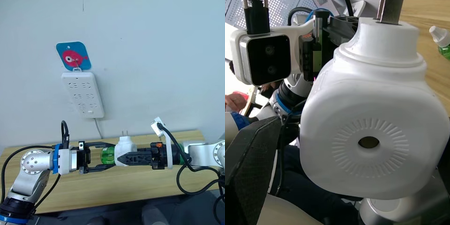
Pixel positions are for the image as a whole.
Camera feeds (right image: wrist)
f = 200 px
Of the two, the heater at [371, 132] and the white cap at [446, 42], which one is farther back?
The white cap is the farther one.
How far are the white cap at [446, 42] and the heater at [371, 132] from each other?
Approximately 14.4 in.
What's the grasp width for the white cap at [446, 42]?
It's about 1.2 in across.
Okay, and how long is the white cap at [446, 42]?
I make the white cap at [446, 42] about 1.8 in.
